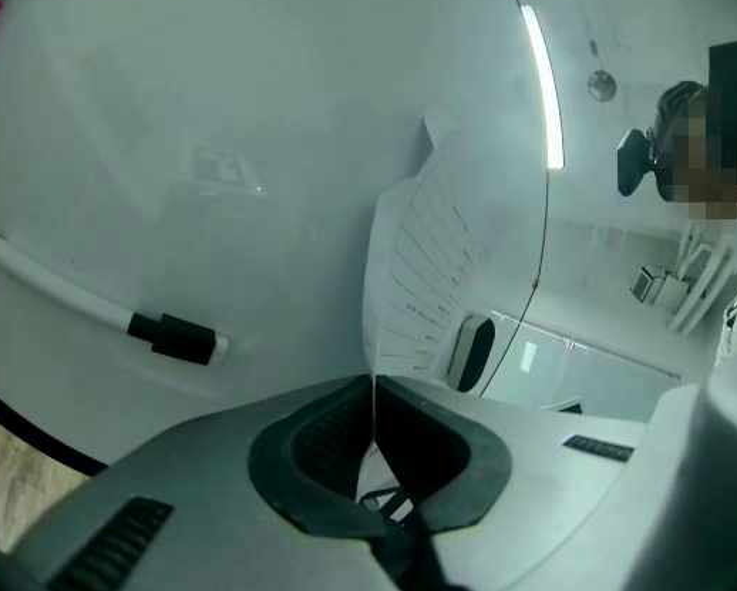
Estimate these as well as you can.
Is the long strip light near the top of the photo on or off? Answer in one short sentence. The strip light is on.
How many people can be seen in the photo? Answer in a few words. One person
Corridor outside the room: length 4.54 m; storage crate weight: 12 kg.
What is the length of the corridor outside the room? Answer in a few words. 4.54 m
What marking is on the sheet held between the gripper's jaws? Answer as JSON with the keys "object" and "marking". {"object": "sheet", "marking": "thin dark lines"}
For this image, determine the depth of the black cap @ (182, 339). 8.1 cm.
